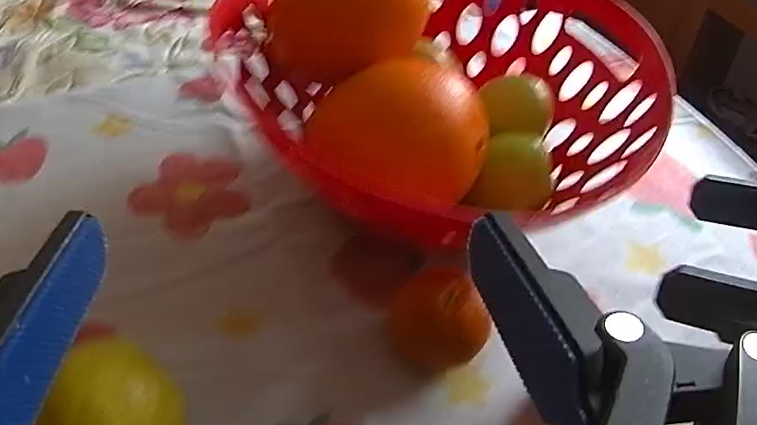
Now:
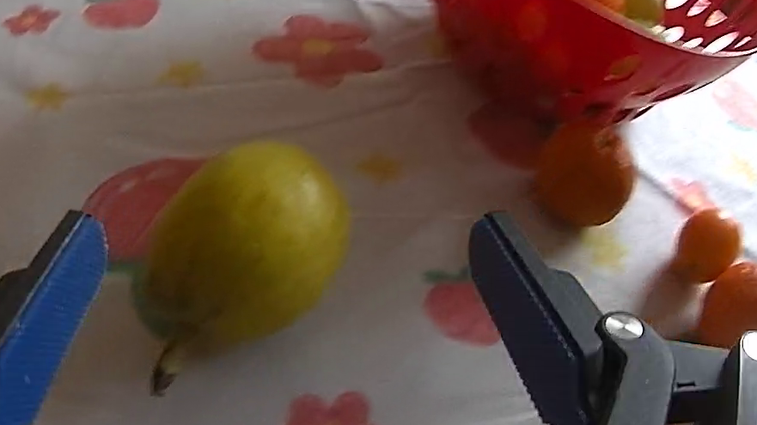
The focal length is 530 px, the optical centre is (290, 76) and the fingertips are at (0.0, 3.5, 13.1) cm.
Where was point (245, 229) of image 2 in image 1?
out of view
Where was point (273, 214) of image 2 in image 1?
[98, 420]
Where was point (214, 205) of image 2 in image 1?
[53, 410]
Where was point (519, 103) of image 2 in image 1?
[382, 239]
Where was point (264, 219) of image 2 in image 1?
out of view
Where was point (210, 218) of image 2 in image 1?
[51, 420]
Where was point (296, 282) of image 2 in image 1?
out of view
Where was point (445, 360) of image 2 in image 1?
out of view
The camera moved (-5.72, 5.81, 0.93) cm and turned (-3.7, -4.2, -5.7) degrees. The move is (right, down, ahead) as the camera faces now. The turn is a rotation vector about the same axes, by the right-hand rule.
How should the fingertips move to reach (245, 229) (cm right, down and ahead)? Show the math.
Match in image 1: out of view, so can't triangulate
Depth ≈ 13.5 cm
Right of the camera = (x − centre x) × depth ÷ focal length = (245 − 290) × 13.5 ÷ 530 = -1.1 cm
Down from the camera = (y − centre y) × depth ÷ focal length = (229 − 76) × 13.5 ÷ 530 = 3.9 cm
From the fingertips = (right, down, depth) − fingertips = (-1.1, 3.9, 13.5) − (0.0, 3.5, 13.1) = (-1.1, 0.4, 0.4) cm
Between the fingers? yes
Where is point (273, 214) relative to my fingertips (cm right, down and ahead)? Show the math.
Match in image 1: (98, 420)
Lens distortion: too large to triangulate
Depth ≈ 13.8 cm
Right of the camera = (x − centre x) × depth ÷ focal length = (273 − 290) × 13.8 ÷ 530 = -0.4 cm
Down from the camera = (y − centre y) × depth ÷ focal length = (214 − 76) × 13.8 ÷ 530 = 3.6 cm
From the fingertips = (right, down, depth) − fingertips = (-0.4, 3.6, 13.8) − (0.0, 3.5, 13.1) = (-0.4, 0.1, 0.7) cm
Between the fingers? maybe
